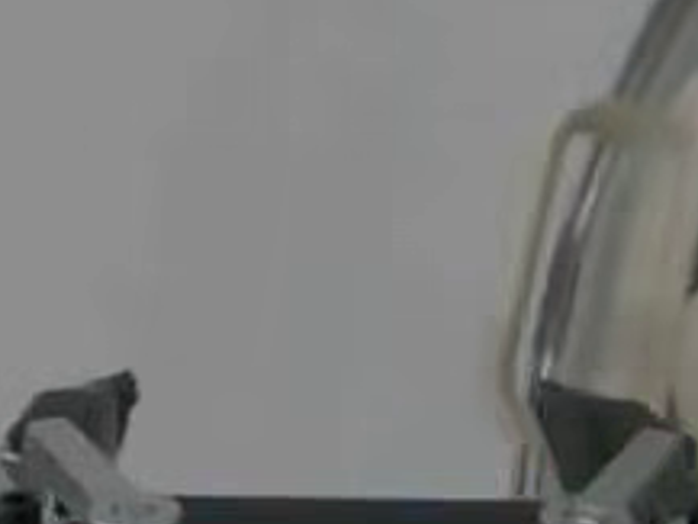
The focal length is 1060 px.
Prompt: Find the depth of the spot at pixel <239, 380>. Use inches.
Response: The depth is 22.5 in.

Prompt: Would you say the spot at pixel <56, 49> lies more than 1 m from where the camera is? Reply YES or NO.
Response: NO

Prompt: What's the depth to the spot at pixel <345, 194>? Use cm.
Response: Looks like 58.1 cm.

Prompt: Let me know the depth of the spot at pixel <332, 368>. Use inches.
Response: Around 22.8 in.

